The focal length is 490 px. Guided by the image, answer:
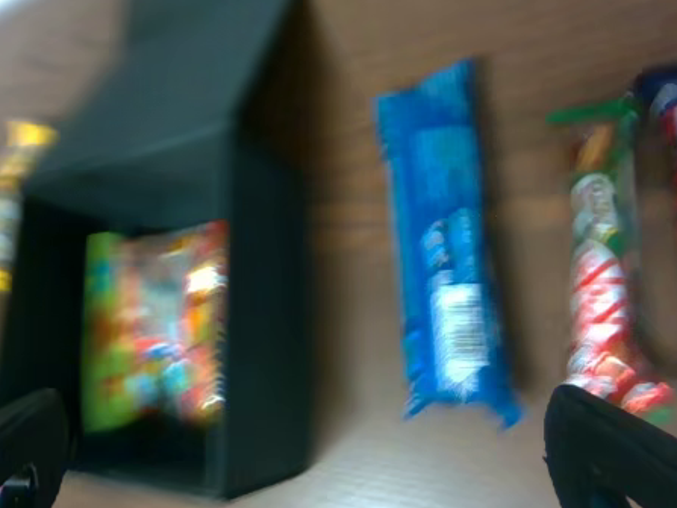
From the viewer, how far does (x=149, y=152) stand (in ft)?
0.894

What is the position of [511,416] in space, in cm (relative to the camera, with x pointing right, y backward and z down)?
(7.4, -21.8, 7.0)

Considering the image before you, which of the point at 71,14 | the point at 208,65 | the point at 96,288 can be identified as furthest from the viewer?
the point at 71,14

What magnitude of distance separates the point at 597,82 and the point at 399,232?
12.4 cm

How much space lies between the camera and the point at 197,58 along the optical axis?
0.326 metres

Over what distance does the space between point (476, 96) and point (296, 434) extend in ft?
0.699

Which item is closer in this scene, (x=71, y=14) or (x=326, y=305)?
(x=326, y=305)

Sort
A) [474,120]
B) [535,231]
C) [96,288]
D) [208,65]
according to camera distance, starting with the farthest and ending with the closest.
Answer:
1. [96,288]
2. [208,65]
3. [474,120]
4. [535,231]

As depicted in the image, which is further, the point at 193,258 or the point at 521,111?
the point at 193,258

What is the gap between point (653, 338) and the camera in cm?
22.2

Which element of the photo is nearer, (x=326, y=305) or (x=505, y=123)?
(x=505, y=123)

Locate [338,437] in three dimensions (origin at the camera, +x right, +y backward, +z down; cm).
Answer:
(-0.1, -27.5, 10.2)

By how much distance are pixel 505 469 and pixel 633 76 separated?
196 mm

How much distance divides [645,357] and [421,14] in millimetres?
222

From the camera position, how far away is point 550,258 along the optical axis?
0.807 ft

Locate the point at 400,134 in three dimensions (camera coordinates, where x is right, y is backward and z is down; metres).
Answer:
(0.031, -0.256, -0.062)

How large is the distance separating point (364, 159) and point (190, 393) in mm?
177

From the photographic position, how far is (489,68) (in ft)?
0.909

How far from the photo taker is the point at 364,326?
28.1 centimetres

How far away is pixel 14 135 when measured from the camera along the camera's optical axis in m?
0.489

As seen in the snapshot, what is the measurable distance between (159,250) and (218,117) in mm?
119

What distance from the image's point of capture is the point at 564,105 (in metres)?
0.256

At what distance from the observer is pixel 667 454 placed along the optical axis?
0.072 meters
